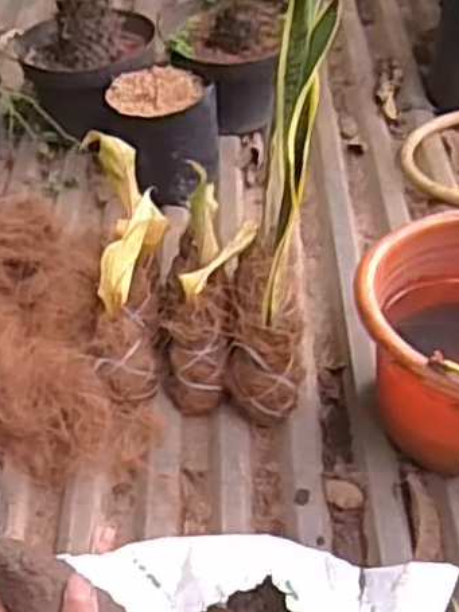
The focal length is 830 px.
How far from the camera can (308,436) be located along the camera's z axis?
0.956 m

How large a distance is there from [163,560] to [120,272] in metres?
0.319

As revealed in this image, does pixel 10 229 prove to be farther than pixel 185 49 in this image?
No

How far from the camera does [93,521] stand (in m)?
0.865

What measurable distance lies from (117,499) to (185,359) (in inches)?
6.91

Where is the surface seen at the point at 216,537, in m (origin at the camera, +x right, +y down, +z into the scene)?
(-0.013, 0.235, 0.825)

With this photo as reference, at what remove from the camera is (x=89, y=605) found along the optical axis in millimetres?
438

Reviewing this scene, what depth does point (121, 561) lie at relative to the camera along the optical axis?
798 millimetres

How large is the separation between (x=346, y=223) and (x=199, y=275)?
37.5cm

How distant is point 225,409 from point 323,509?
0.170m

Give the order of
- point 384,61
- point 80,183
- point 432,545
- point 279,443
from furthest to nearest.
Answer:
point 384,61 → point 80,183 → point 279,443 → point 432,545

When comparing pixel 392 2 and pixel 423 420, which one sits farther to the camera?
pixel 392 2

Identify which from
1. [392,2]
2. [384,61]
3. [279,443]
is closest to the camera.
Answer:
[279,443]

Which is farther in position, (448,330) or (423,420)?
(448,330)

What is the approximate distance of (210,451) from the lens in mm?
946

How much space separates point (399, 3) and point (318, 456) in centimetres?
112.4

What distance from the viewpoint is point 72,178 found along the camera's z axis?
1.300 meters

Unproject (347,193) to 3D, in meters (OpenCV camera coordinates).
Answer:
(0.175, -0.165, 1.290)

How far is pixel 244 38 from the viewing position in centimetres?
135.3

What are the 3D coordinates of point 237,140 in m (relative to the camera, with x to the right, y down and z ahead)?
(0.011, -0.263, 1.392)

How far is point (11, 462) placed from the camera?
0.915 meters

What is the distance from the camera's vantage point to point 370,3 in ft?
5.695

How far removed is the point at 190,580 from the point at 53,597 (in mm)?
353
